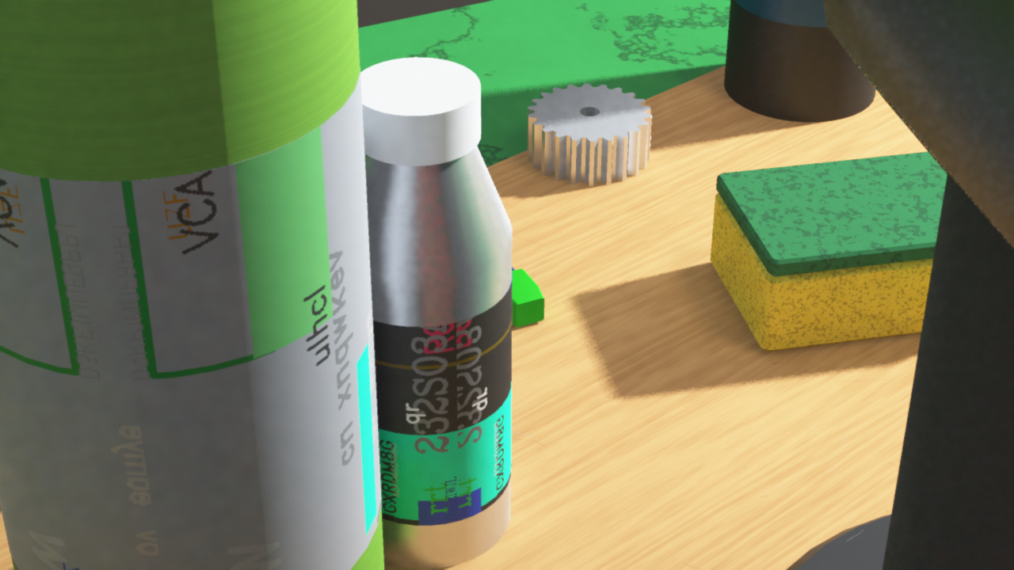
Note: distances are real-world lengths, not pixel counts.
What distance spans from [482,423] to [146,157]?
0.486 feet

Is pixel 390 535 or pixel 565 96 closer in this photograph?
pixel 390 535

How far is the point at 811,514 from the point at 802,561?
65 mm

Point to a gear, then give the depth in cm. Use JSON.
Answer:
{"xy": [588, 134], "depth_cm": 61.6}

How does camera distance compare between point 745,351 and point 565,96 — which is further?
point 565,96

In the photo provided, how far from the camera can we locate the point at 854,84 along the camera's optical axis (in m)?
0.660

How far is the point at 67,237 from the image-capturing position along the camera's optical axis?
32.0cm

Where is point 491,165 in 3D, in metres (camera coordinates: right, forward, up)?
(-0.006, 0.634, 0.044)

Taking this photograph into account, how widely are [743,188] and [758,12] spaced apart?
0.401 feet

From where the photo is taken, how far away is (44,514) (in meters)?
0.366

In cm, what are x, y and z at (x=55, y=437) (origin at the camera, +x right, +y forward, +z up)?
(-9.2, 35.0, -3.1)

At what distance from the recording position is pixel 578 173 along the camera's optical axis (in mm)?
621

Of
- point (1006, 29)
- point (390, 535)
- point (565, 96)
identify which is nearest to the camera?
point (1006, 29)

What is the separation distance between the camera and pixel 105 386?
13.34 inches

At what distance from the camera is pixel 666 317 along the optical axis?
0.552 meters

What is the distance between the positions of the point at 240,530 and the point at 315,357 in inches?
1.64

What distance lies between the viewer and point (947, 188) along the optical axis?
1.023ft

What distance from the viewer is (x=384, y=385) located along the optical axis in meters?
0.422
